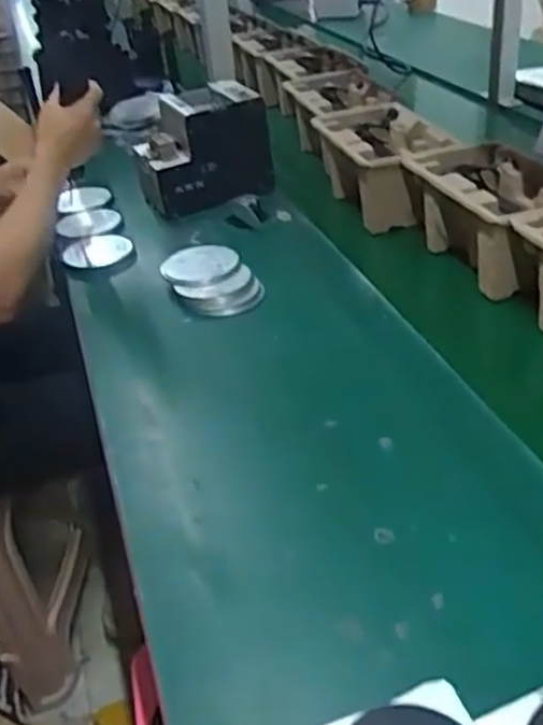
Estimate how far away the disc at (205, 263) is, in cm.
96.4
